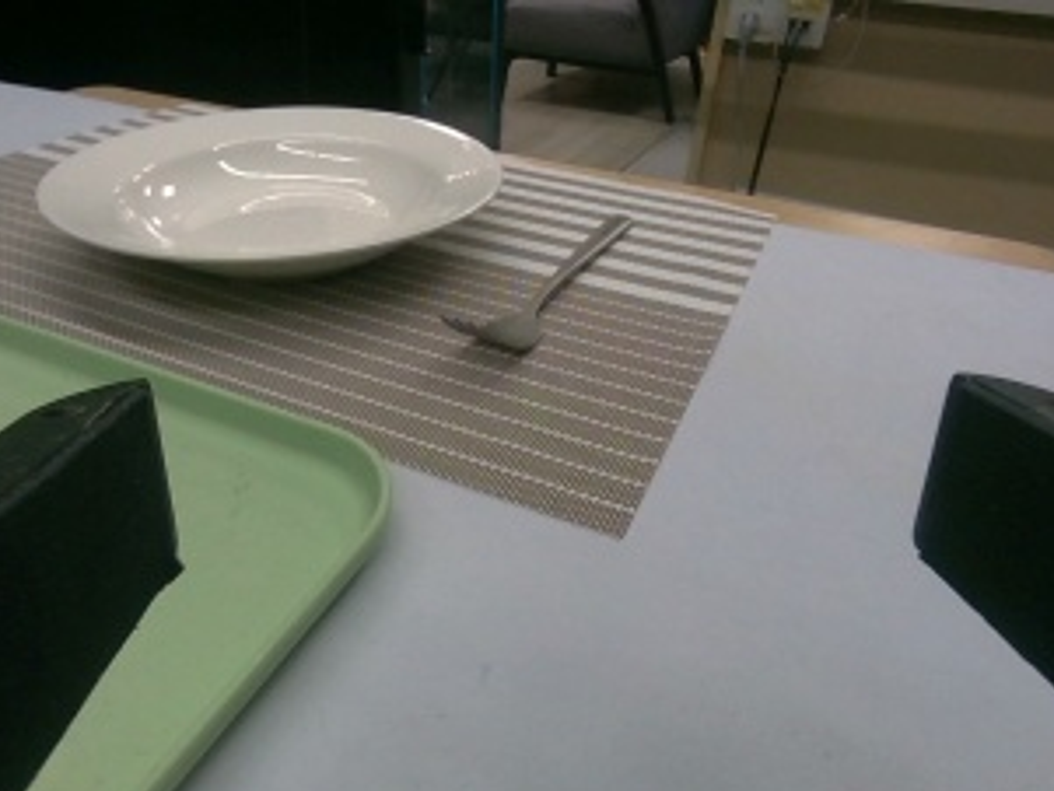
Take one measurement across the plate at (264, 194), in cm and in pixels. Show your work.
True size ≈ 20.0 cm
Opposite edges: (40, 194), (491, 194)
Size in the image = 491 - 40 = 451 px
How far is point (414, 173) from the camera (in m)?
0.404
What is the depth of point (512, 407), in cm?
27.2
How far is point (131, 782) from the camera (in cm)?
15.5
